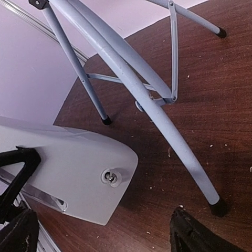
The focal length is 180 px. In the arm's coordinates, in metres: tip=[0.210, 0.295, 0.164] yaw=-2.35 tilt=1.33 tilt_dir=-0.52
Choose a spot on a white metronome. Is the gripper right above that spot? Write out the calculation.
White metronome: pixel (72, 168)
Spot straight below the gripper: (197, 233)
Error right in the image ≈ -0.058 m
Error up in the image ≈ 0.067 m
Image right, in the arm's axes = (cos(yaw), sin(yaw)) = (cos(-2.35), sin(-2.35)) = (-0.703, -0.711)
Image up, in the arm's axes = (-sin(yaw), cos(yaw)) = (0.711, -0.703)
Move = error right × image right + error up × image up = -0.058 × (-0.703, -0.711) + 0.067 × (0.711, -0.703) = (0.088, -0.006) m
Goal = tip + move = (0.210, 0.295) + (0.088, -0.006) = (0.298, 0.289) m
Length of the move = √(0.088² + (-0.006)²) = 0.088 m
Lined up (within 0.02 m)? 0.088 ≥ 0.02, so no
